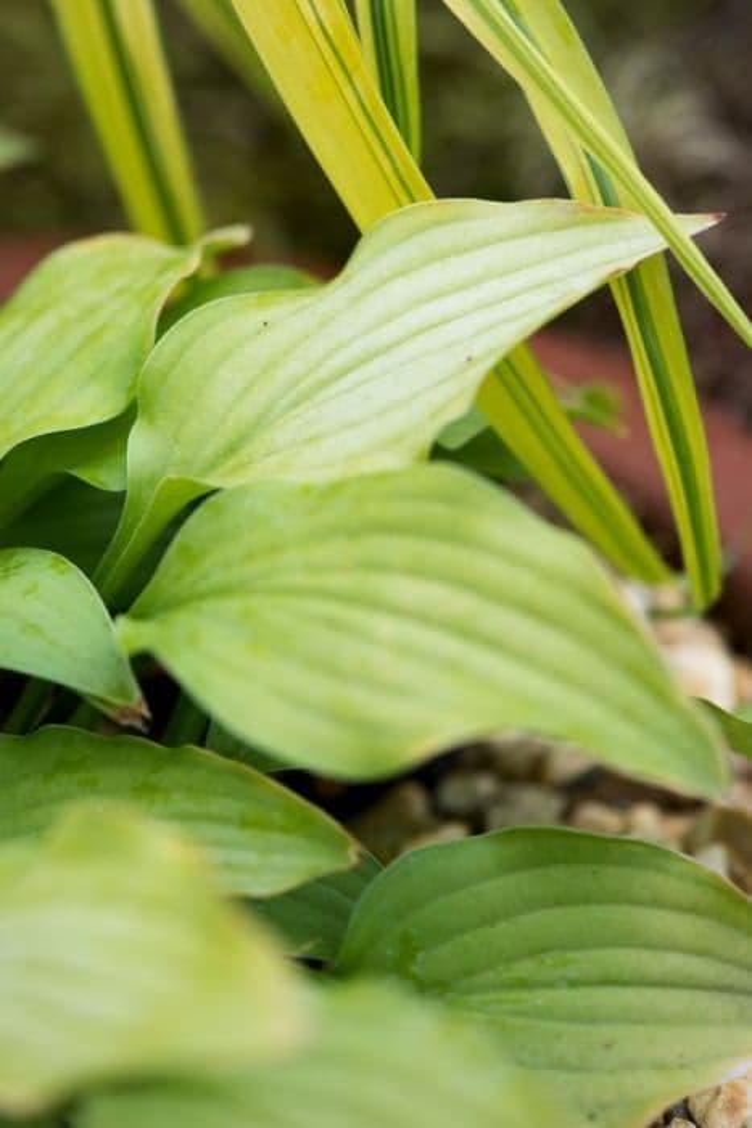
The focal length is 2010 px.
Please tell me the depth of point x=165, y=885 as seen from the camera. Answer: 27.4 cm
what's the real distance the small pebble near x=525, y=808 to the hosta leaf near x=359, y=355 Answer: 16.6 cm
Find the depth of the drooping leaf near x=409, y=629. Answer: 30.0 cm
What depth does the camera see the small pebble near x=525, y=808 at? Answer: 48.3 cm
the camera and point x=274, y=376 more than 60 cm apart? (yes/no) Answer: No
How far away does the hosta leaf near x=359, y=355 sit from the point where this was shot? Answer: 35.4 cm
